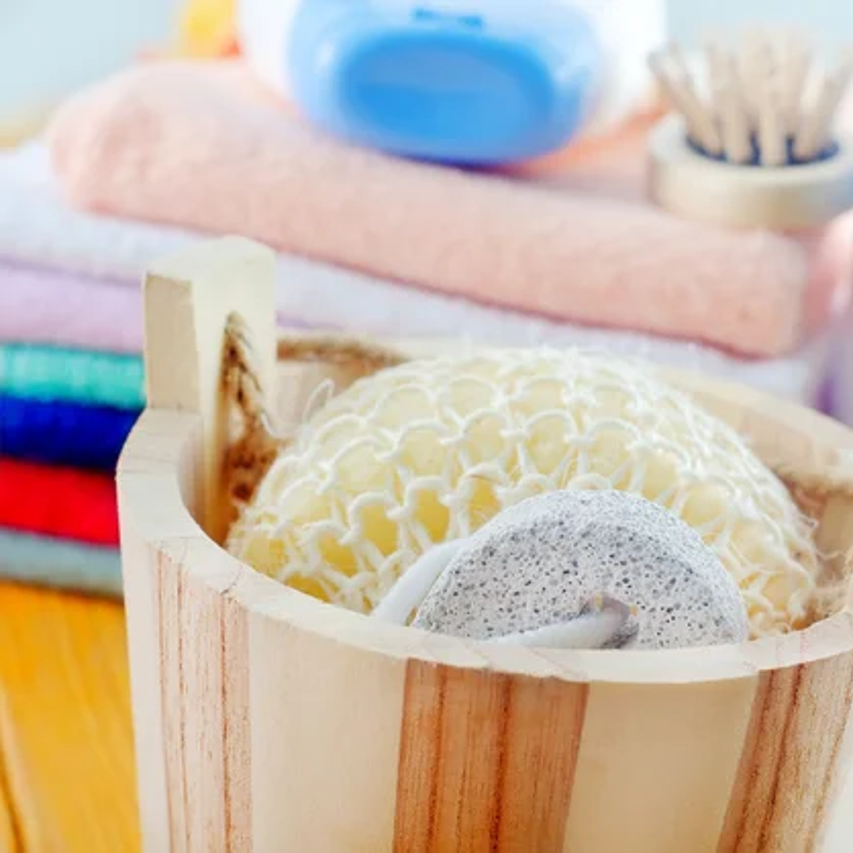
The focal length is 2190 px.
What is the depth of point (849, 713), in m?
0.495
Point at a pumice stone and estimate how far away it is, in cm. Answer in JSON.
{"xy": [584, 572], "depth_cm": 48.8}
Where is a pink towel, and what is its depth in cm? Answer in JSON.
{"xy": [429, 215], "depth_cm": 70.8}
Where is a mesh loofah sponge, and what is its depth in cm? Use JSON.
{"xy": [503, 460], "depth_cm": 53.1}
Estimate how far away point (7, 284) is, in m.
0.721
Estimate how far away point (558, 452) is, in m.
0.533
